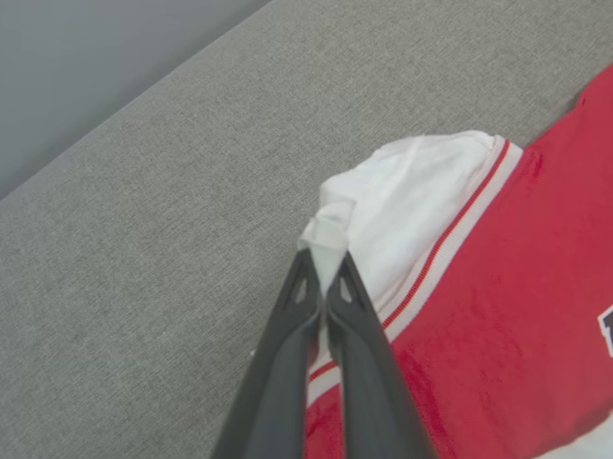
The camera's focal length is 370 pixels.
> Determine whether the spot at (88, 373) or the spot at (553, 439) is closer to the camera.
spot at (553, 439)
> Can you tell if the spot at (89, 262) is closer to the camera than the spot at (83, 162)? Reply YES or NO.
YES
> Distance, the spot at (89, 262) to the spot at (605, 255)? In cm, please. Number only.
26.9
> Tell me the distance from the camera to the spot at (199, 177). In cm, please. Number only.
21.1
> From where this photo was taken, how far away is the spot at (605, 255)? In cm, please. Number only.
17.6
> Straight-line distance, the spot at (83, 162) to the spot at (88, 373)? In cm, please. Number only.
13.0
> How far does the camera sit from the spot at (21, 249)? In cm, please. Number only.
21.4
